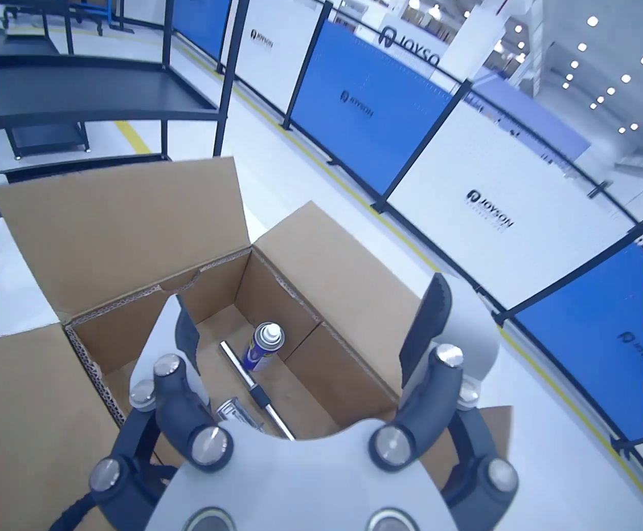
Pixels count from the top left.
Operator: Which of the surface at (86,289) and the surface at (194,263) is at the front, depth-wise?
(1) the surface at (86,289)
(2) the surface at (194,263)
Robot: (1)
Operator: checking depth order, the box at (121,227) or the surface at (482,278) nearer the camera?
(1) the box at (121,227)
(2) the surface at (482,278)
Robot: (1)
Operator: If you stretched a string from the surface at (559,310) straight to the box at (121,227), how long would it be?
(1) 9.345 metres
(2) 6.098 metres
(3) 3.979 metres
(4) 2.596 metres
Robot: (4)
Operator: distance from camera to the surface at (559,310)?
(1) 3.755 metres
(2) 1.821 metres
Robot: (2)
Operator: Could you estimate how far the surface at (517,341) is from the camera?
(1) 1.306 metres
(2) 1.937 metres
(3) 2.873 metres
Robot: (2)
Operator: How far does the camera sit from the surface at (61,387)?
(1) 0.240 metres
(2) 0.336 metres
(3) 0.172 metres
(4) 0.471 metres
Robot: (3)
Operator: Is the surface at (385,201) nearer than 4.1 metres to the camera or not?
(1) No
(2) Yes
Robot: (2)
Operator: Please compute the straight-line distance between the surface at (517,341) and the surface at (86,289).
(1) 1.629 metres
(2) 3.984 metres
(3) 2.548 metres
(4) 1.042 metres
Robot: (3)
